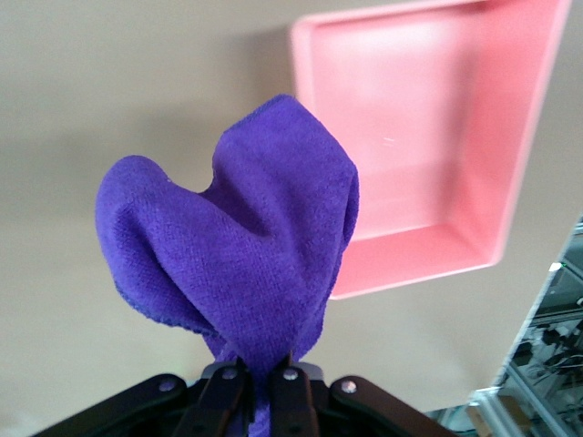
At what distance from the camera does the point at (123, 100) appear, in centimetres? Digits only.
38.0
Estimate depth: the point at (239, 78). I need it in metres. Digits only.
0.389
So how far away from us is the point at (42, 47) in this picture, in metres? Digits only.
0.342
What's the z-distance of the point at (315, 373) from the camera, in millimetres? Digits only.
126
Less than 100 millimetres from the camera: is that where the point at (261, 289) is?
Nope.
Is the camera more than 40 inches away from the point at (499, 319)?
Nope.
